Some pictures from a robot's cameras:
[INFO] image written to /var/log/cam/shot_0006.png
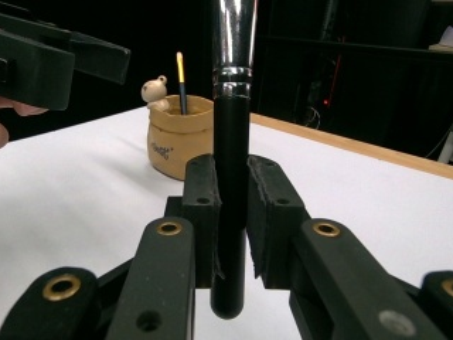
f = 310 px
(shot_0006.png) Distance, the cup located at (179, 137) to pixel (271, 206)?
9.9 in.
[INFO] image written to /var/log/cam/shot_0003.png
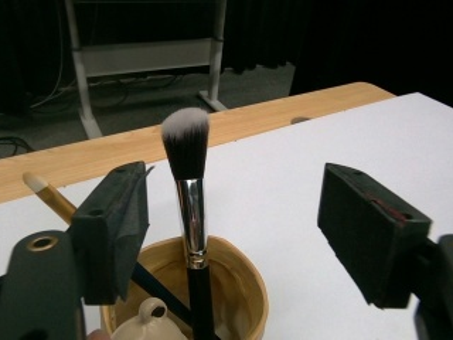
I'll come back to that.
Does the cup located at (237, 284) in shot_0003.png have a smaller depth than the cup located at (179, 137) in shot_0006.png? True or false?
True.
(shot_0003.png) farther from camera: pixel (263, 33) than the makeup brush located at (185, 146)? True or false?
True.
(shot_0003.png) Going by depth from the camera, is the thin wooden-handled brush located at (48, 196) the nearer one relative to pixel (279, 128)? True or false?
True.
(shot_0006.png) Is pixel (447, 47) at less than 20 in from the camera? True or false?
False.
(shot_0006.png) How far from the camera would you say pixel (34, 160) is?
14.3 in.
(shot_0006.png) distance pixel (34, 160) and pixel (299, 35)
57.4 in.
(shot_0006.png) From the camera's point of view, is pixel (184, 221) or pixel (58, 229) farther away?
Pixel (58, 229).
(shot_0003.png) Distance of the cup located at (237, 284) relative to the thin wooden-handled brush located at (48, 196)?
4.1 in.
